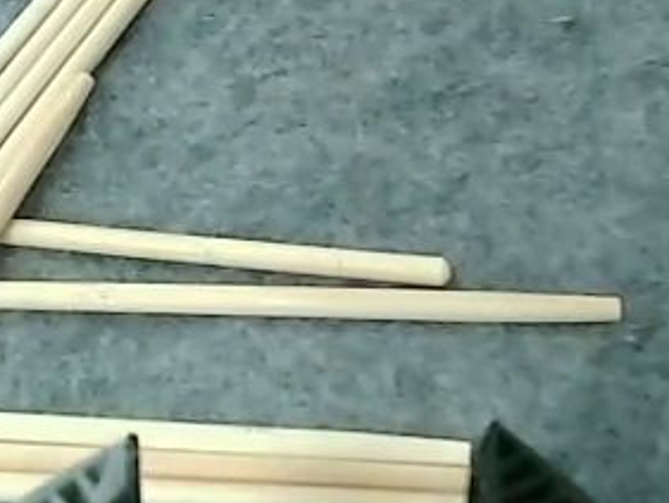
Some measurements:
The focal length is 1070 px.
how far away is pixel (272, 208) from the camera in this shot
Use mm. Approximately 214 mm.
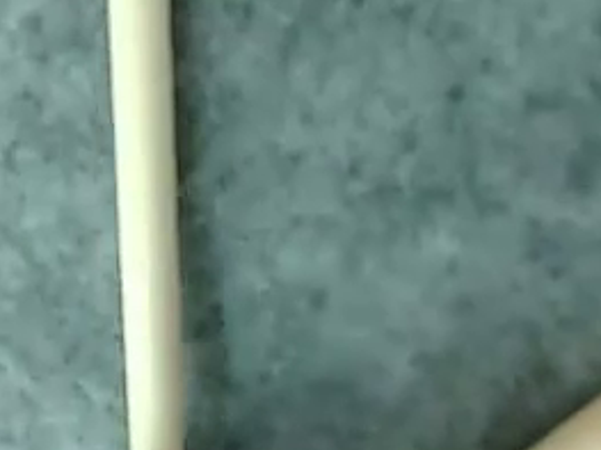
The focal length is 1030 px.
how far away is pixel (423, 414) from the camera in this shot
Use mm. Approximately 103 mm.
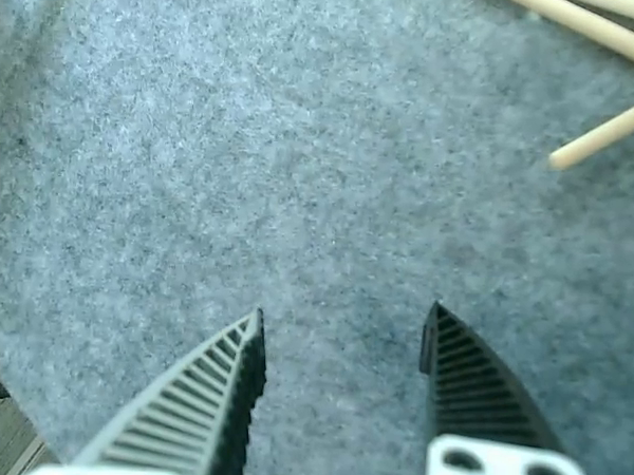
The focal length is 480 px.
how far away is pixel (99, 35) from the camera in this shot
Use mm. Approximately 185 mm.
